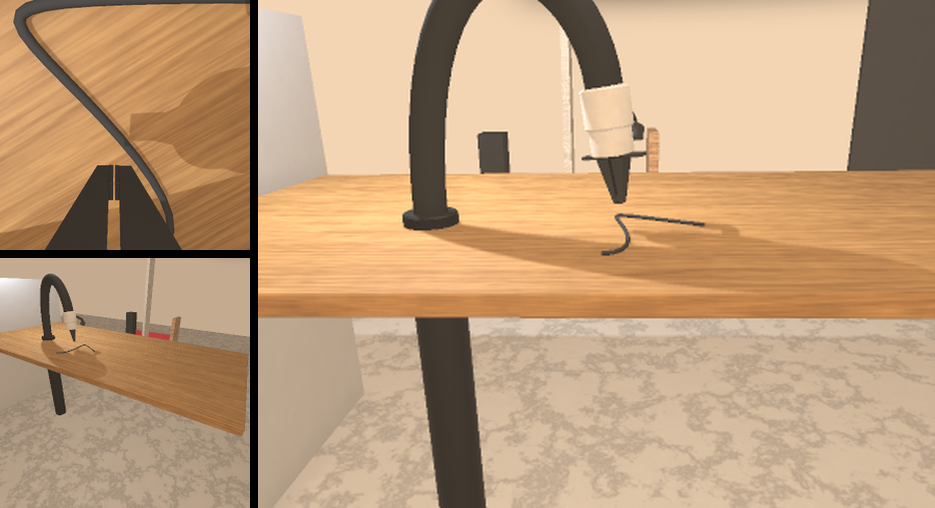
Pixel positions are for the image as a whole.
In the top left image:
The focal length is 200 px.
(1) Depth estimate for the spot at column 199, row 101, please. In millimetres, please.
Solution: The camera depth at the spot at column 199, row 101 is 146 millimeters.
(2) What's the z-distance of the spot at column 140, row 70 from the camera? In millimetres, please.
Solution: Measured from the camera, the spot at column 140, row 70 is 132 millimeters away.
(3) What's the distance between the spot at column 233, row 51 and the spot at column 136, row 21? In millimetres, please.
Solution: As the crow flies, the spot at column 233, row 51 to the spot at column 136, row 21 is 68 millimeters.
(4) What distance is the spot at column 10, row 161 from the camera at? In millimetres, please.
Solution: Seen from the camera, the spot at column 10, row 161 lies at a depth of 139 millimeters.
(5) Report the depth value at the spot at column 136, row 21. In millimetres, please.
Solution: Measured from the camera, the spot at column 136, row 21 is 122 millimeters away.
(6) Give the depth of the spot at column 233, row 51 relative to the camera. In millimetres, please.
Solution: The camera sees the spot at column 233, row 51 at a depth of 138 millimeters.
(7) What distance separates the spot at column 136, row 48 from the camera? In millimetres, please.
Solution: The spot at column 136, row 48 appears at a camera distance of 127 millimeters.
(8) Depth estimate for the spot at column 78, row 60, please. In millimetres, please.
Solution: From where the picture was taken, the spot at column 78, row 60 is about 123 millimeters away.
